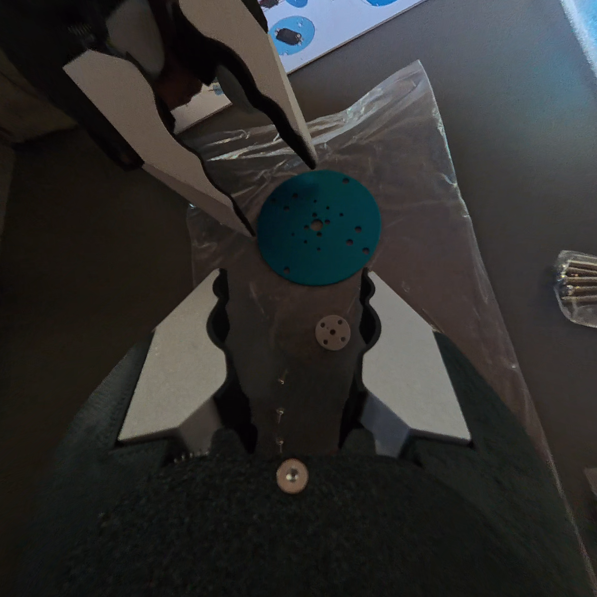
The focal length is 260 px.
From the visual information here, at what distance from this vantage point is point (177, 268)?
0.585 feet

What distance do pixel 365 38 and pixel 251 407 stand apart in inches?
10.87

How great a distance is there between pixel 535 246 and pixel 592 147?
7.2cm

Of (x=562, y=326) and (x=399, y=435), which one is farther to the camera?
(x=562, y=326)

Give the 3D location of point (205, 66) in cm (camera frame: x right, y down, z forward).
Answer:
(-5.1, -12.5, 13.9)

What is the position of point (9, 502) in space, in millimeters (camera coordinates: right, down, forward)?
(-180, 127, 160)

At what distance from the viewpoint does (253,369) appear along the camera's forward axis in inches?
6.14

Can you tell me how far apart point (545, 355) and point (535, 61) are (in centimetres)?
19.1

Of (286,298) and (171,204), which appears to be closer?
(286,298)

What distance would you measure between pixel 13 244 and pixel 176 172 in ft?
0.606

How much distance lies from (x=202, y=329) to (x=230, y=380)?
2.6 cm

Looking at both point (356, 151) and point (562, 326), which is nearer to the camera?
point (562, 326)

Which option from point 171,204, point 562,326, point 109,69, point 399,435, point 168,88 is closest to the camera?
point 399,435

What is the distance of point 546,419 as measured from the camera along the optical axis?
12.9 cm

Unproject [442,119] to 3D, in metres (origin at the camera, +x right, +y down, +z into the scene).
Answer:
(0.095, -0.118, 0.172)

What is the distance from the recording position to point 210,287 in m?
0.114

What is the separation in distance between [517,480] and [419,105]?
0.211 meters

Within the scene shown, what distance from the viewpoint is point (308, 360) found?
6.00 inches

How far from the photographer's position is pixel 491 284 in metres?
0.146

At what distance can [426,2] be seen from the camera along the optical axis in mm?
195

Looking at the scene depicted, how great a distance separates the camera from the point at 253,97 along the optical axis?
5.40 inches

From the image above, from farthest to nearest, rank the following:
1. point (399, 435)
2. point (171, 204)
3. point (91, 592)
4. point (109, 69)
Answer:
point (171, 204), point (109, 69), point (399, 435), point (91, 592)

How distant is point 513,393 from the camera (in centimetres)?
13.3
